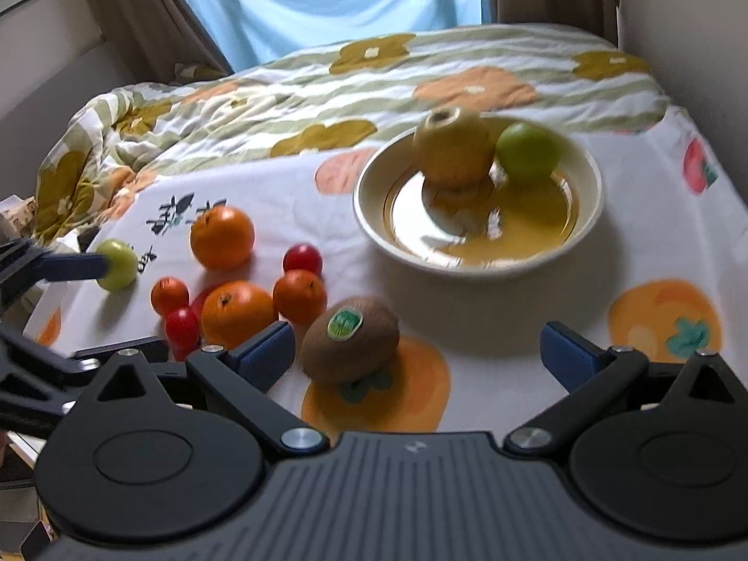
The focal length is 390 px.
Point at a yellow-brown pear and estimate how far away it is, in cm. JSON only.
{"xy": [451, 152], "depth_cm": 31.0}
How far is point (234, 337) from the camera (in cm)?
23.1
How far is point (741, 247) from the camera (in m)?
0.20
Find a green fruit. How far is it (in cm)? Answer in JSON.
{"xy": [529, 152], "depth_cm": 30.2}
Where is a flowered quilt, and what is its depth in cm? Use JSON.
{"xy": [356, 79], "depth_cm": 105.5}
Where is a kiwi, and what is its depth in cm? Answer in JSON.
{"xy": [352, 340], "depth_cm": 21.6}
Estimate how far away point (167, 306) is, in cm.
27.8
